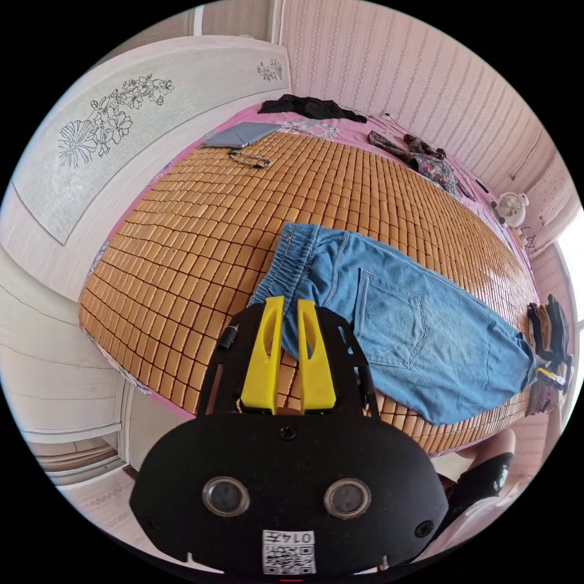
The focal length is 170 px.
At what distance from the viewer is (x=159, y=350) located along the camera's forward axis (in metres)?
0.20

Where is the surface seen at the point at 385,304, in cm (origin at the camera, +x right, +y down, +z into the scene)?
(13.4, 0.9, 23.2)

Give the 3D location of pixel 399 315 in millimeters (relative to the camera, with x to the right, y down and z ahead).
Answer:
(156, 25, 227)

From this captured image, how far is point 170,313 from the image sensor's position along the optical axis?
0.707ft

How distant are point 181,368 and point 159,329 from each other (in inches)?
2.73

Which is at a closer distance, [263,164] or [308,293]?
[308,293]

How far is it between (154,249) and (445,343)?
1.791 feet

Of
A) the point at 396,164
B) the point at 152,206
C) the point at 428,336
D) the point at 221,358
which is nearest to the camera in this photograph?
the point at 221,358

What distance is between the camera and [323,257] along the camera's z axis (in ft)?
0.80

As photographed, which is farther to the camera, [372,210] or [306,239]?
[372,210]

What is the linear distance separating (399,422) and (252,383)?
25.3cm

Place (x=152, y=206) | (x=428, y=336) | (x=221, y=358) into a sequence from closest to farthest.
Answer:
(x=221, y=358), (x=428, y=336), (x=152, y=206)

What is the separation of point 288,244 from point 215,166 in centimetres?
33.2

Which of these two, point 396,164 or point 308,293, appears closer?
point 308,293

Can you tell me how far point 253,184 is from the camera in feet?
1.03

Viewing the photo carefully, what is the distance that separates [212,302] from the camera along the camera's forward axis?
22.6 cm

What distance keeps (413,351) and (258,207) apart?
358mm

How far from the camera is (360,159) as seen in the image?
0.40 metres

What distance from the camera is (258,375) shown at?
69 mm

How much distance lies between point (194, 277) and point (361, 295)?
0.25 metres

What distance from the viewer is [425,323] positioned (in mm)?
226

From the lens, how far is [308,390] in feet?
0.21

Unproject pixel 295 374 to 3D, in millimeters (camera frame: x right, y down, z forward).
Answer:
(1, 96, 205)
